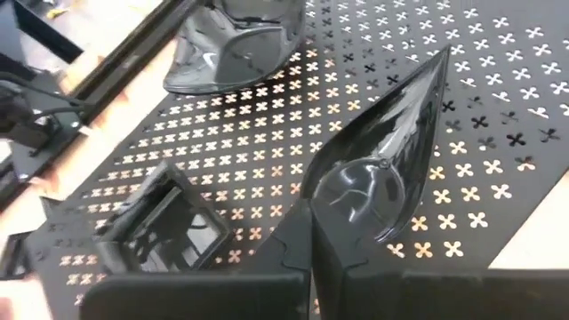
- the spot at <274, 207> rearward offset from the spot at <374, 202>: 1 in.
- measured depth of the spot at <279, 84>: 7 in.
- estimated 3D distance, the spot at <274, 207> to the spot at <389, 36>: 5 in.
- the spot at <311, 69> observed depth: 7 in.
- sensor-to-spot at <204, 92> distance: 7 in.
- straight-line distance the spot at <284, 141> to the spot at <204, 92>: 2 in.
